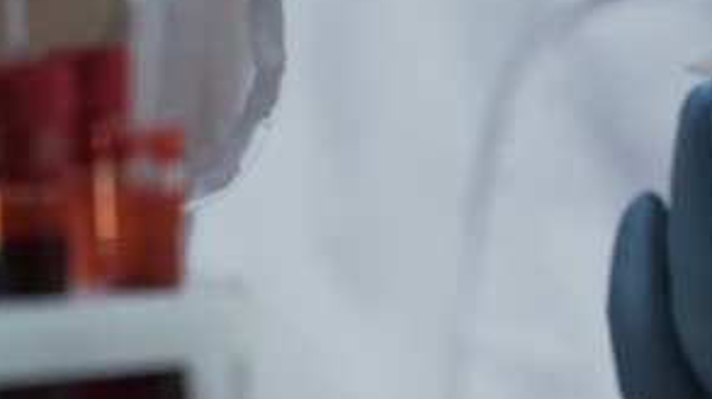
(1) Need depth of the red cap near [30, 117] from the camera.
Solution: 47 centimetres
